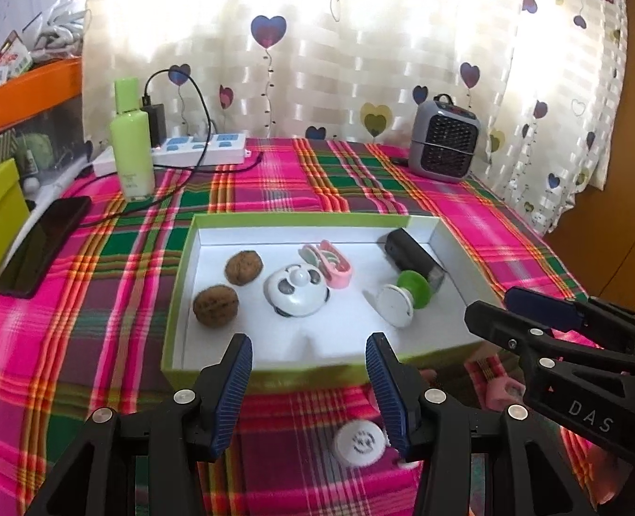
[request] Which object, the point at (344, 345) or the point at (362, 450), has more distance to the camera?
[reply] The point at (344, 345)
[request] closest to cam between the point at (127, 189) and the point at (223, 50)?
[reply] The point at (127, 189)
[request] In this image, which is closer: the point at (107, 175) or the point at (323, 289)?
[reply] The point at (323, 289)
[request] The point at (278, 467) — depth?
[reply] 12.8cm
[request] How much is the distance from the point at (278, 467) to the point at (127, 189)?
[reply] 32.8cm
